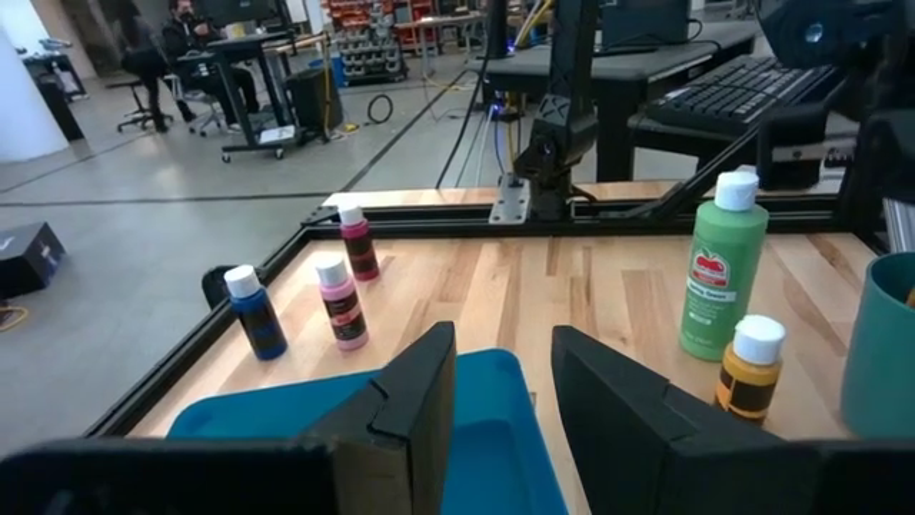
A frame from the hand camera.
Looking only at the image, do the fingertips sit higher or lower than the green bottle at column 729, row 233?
lower
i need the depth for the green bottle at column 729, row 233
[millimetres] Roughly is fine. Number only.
341
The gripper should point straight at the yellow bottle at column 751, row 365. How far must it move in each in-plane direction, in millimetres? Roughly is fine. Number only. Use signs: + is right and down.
+178, +110
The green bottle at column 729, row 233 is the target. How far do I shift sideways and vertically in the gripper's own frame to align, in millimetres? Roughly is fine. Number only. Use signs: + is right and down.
+188, +42
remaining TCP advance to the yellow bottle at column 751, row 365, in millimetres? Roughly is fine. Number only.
162
